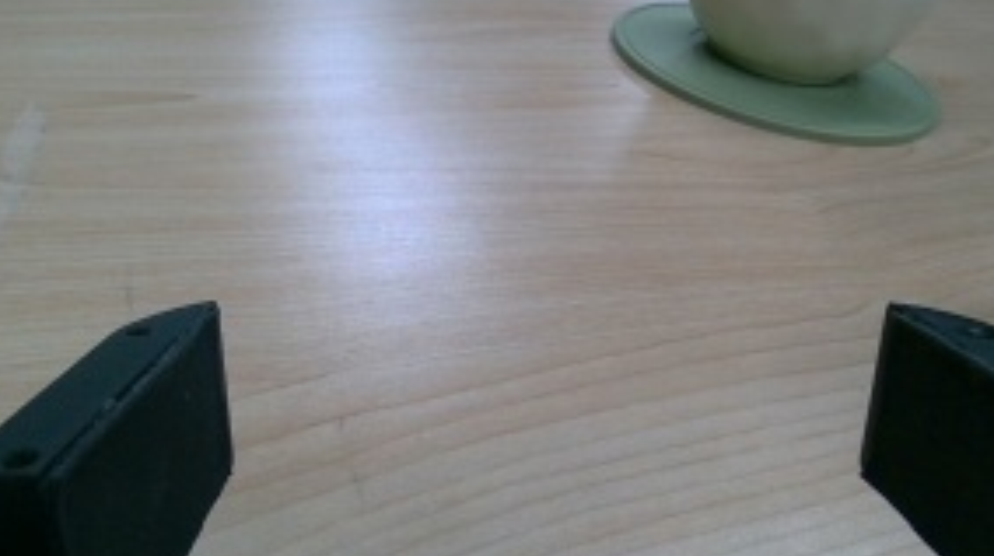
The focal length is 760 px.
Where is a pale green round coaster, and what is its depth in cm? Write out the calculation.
Location: (873, 110)
Edges: (615, 35), (935, 124)
Size in the image = sqrt((935 - 615)**2 + (124 - 35)**2) = 332 px
Real size ~ 15.2 cm
Depth = focal length * real size / size in the image = 760 * 15.2 / 332 = 34.8 cm
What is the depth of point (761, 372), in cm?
20.1
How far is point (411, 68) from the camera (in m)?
0.320
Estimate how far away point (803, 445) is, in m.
0.183
